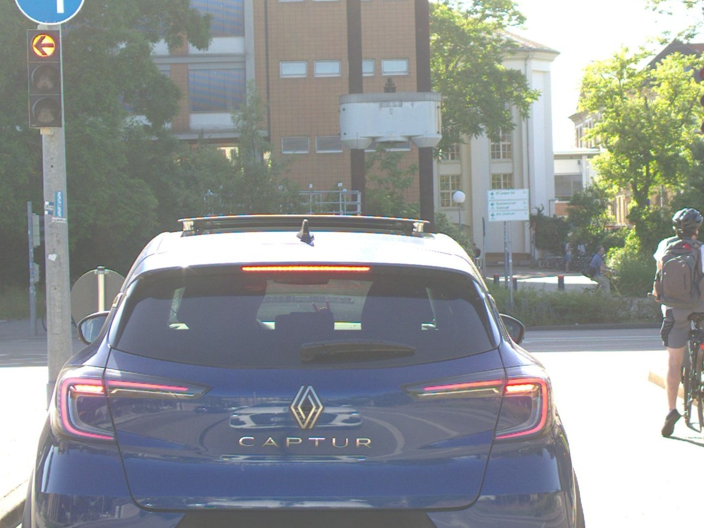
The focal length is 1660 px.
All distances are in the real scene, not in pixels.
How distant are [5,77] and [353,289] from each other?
157 feet

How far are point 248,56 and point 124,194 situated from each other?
2736 cm

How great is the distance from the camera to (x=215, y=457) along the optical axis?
4.87 meters

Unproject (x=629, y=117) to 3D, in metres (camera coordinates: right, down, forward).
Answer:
(12.71, -6.64, 75.80)

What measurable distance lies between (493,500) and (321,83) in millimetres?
75156

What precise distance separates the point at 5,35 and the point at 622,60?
3631cm

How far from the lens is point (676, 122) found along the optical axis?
247 feet

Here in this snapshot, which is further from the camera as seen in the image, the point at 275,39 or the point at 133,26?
the point at 275,39

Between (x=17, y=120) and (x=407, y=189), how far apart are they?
19.5 meters

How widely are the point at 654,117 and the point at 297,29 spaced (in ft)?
57.3

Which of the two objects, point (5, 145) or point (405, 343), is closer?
point (405, 343)

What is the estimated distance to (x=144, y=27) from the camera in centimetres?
5890

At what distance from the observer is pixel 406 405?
194 inches

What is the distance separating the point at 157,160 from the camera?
210 feet

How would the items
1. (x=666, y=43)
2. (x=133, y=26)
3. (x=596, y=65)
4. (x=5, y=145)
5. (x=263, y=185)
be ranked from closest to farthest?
(x=263, y=185), (x=5, y=145), (x=133, y=26), (x=666, y=43), (x=596, y=65)

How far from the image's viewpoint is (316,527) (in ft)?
15.9

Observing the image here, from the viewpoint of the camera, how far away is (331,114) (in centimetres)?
7957

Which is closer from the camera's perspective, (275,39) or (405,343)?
(405,343)

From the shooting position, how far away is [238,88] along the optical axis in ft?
261

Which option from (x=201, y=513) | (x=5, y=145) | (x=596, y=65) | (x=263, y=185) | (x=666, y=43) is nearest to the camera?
(x=201, y=513)

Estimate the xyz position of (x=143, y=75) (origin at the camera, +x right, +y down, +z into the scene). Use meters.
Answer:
(-6.86, -6.16, 54.74)

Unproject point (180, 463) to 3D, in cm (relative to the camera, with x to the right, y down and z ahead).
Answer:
(-51, 59, 490)

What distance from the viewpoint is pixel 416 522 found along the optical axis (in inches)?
191
